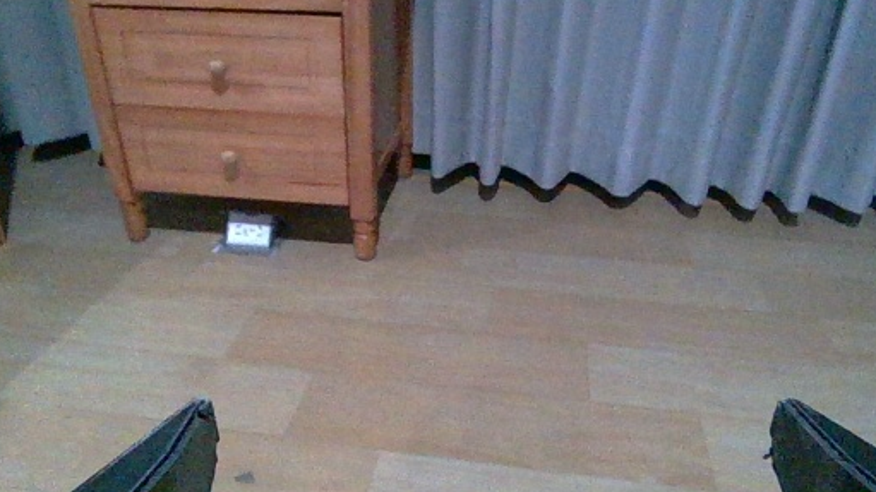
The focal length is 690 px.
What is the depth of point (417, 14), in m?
1.20
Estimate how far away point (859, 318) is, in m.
1.05
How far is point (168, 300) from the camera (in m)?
1.07
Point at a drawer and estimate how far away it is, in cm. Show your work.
Location: (252, 62)
Opposite edges: (216, 109), (220, 12)
Span in pixels = √((220 - 216)² + (109 - 12)²) = 97 px
Physical span ≈ 13.8 cm
Depth = focal length × physical span / span in pixels = 690 × 13.8 / 97 = 98.2 cm
